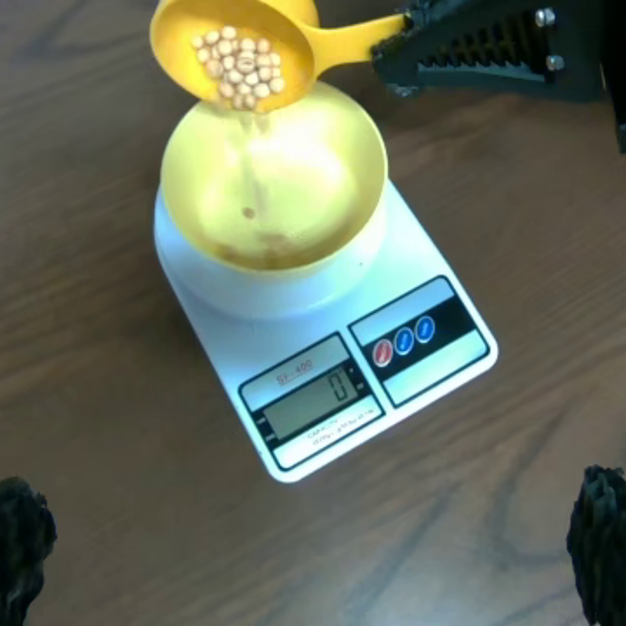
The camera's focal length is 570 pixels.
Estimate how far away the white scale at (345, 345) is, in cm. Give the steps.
True span ≈ 15.0 cm
Edge pixels: (206, 349), (422, 229)
Span in pixels = sqrt((422 - 206)^2 + (349 - 229)^2) = 247 px
Distance from the camera = focal length * true span / span in pixels = 570 * 15.0 / 247 = 34.6 cm
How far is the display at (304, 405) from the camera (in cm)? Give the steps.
True span ≈ 5.3 cm
Edge pixels: (269, 425), (350, 380)
Span in pixels = sqrt((350 - 269)^2 + (425 - 380)^2) = 93 px
Distance from the camera = focal length * true span / span in pixels = 570 * 5.3 / 93 = 32.5 cm
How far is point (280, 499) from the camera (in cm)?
32.4
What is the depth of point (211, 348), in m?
0.331
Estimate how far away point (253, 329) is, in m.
0.332
